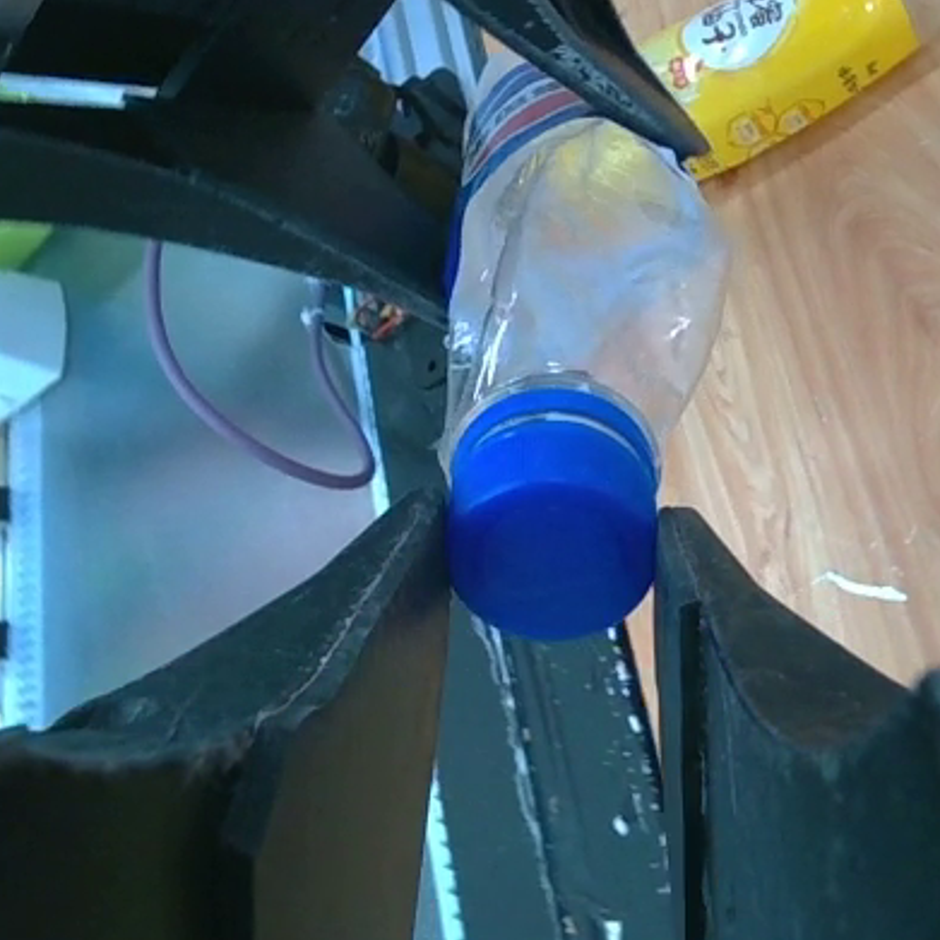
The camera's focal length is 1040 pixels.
- Would you need to add to the yellow bottle at (x=770, y=61)'s x-coordinate to reach the centre's x?
- No
- As the camera sees it, on which side, left or right, is the blue cap at (x=556, y=472) free to be touched without a sideways swipe also catching the yellow bottle at (x=770, y=61)?
- Left
- If a level laser beam moves downward across the image from its top, which of the yellow bottle at (x=770, y=61) or the blue cap at (x=556, y=472) does it cross first?
- The yellow bottle
